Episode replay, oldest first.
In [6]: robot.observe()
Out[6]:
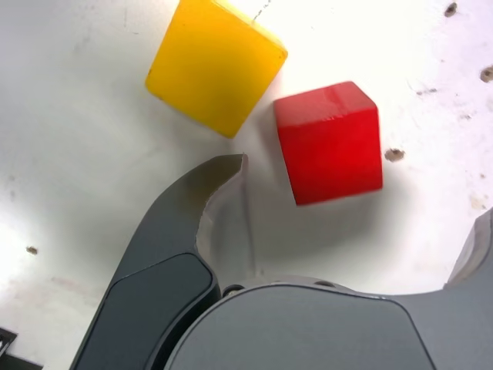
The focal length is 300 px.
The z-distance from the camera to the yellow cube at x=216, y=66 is 108 millimetres.
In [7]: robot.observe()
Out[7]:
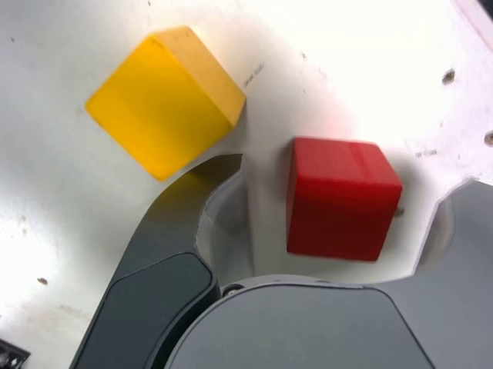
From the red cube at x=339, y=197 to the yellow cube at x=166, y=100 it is 70 millimetres.
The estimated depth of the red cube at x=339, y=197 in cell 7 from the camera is 109 millimetres.
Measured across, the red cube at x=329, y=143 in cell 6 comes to 39 millimetres.
